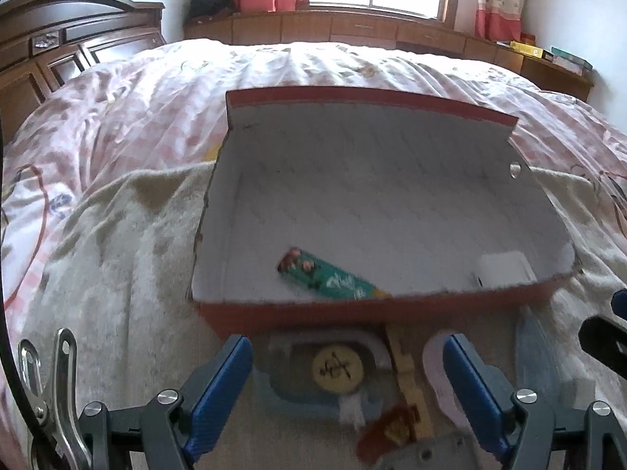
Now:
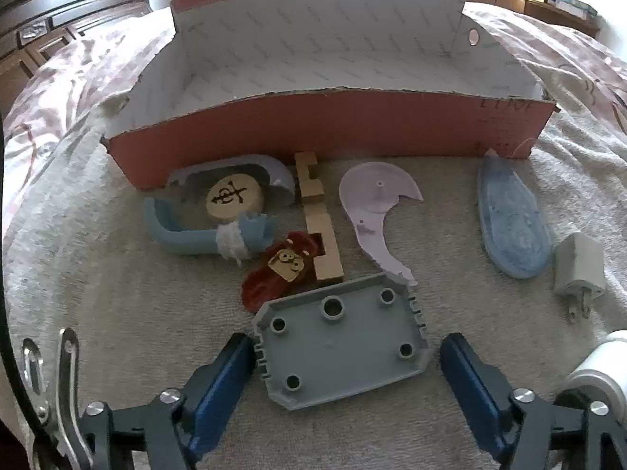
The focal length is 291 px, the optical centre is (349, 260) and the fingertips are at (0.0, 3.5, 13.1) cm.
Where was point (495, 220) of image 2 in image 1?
[526, 375]
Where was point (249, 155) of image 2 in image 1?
[345, 328]
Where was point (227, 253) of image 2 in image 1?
[348, 425]
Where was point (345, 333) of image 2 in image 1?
[432, 469]
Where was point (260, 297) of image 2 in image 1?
[373, 452]
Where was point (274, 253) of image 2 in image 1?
[387, 424]
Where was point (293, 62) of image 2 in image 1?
[351, 184]
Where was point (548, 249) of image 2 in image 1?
[558, 387]
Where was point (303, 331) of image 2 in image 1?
out of view
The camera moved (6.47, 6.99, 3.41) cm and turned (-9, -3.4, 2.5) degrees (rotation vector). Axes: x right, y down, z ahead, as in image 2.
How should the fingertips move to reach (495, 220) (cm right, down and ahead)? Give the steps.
Match in image 1: (526, 375)
Lens distortion: too large to triangulate
Estimated depth ≈ 13.5 cm
Right of the camera ≈ 7.5 cm
Down from the camera ≈ -2.0 cm
Offset = (right, down, depth) - fingertips = (7.5, -2.0, 13.5) - (0.0, 3.5, 13.1) = (7.5, -5.5, 0.4) cm
Would closing now pinch that exact spot? no
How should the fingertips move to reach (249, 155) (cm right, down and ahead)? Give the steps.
Match in image 1: (345, 328)
Lens distortion: too large to triangulate
Estimated depth ≈ 14.0 cm
Right of the camera ≈ -5.3 cm
Down from the camera ≈ -5.5 cm
Offset = (right, down, depth) - fingertips = (-5.3, -5.5, 14.0) - (0.0, 3.5, 13.1) = (-5.3, -9.0, 0.9) cm
Would closing now pinch that exact spot? no
